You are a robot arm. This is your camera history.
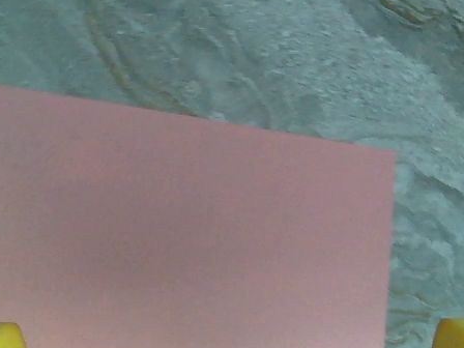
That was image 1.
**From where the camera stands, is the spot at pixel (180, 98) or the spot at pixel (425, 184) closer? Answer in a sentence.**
The spot at pixel (180, 98) is nearer.

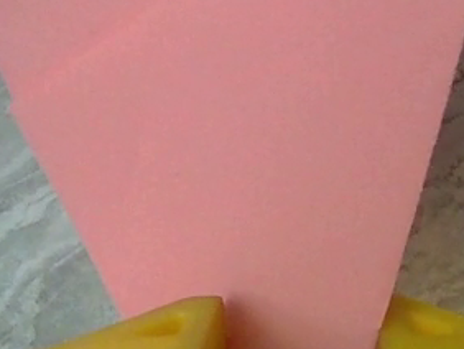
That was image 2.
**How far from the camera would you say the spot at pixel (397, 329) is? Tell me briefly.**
Roughly 8.0 cm from the viewpoint.

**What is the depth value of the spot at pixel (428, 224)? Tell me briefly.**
Roughly 10.4 cm from the viewpoint.

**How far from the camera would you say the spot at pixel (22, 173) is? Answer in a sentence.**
The depth is 12.5 cm.

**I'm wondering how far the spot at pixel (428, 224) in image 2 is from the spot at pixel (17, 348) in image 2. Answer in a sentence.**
I'd say 7.9 cm.

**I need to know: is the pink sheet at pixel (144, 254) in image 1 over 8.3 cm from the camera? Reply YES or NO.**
YES.

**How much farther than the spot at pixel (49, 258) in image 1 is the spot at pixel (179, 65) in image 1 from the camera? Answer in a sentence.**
My estimate is 2.2 cm.

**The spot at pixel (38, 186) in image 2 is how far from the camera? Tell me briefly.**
Looks like 12.4 cm.

